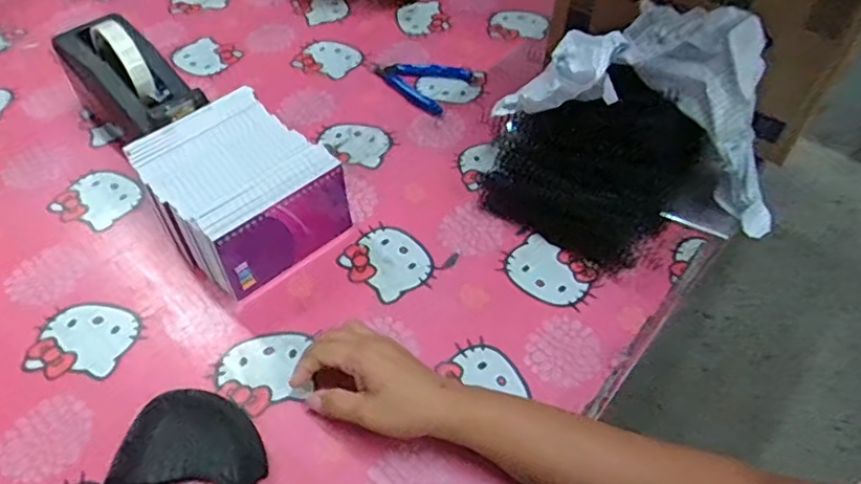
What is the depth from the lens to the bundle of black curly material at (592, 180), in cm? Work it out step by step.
Opposite edges: (637, 76), (546, 241)
Physical span across the view ≈ 18.0 cm
Span in pixels = √((637 - 546)² + (241 - 76)²) = 188 px
Focal length ≈ 620 px
Depth = focal length · physical span / span in pixels = 620 · 18.0 / 188 = 59.4 cm
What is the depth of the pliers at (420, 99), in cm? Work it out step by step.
Opposite edges: (374, 73), (478, 77)
Physical span across the view ≈ 12.8 cm
Span in pixels = √((478 - 374)² + (77 - 73)²) = 104 px
Depth = focal length · physical span / span in pixels = 620 · 12.8 / 104 = 76.3 cm
